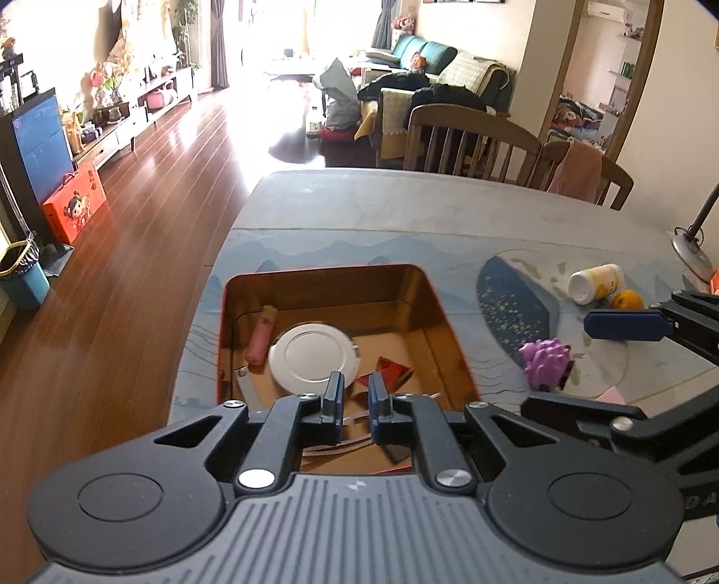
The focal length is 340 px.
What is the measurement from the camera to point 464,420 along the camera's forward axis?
9.3cm

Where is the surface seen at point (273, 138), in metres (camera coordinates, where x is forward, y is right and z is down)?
(2.475, -0.664, -1.318)

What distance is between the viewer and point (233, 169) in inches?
81.02

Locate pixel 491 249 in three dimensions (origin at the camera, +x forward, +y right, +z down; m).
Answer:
(0.443, 0.191, -0.070)

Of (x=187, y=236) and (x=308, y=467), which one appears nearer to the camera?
(x=308, y=467)

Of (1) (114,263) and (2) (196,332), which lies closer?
(2) (196,332)

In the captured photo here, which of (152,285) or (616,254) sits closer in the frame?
(616,254)

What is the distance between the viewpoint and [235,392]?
0.860 feet

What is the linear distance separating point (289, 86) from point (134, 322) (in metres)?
2.683

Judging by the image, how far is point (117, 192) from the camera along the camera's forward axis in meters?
1.804

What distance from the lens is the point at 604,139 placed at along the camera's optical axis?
2.248 metres

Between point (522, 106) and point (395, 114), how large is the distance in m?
0.874

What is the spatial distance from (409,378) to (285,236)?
0.786 feet

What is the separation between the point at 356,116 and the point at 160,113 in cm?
203.9

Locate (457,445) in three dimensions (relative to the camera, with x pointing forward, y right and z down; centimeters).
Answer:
(7.3, 2.5, 3.5)

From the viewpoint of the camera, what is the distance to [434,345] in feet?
0.973

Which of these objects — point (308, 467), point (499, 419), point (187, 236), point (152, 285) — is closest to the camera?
point (499, 419)

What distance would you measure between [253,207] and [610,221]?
0.731 meters

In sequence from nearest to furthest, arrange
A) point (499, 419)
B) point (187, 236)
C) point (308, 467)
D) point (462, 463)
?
point (462, 463) < point (499, 419) < point (308, 467) < point (187, 236)

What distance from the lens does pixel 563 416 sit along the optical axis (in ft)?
0.350

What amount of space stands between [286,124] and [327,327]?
9.699 ft

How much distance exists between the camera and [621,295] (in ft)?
1.153

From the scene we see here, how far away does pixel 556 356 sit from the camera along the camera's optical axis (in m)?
0.274
